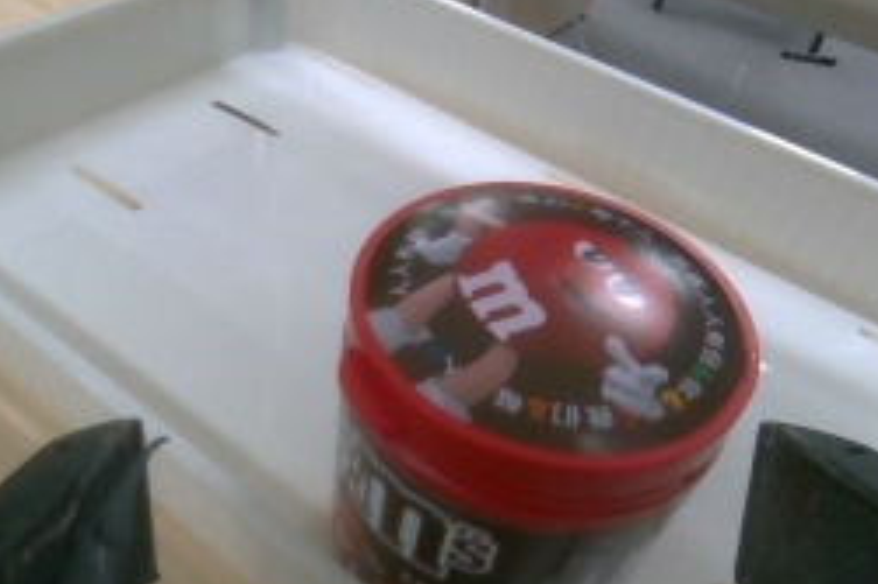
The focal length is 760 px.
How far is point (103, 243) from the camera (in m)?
0.235
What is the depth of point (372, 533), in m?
0.134
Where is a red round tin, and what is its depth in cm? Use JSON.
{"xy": [547, 368], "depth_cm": 11.0}
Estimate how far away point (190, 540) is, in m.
0.210
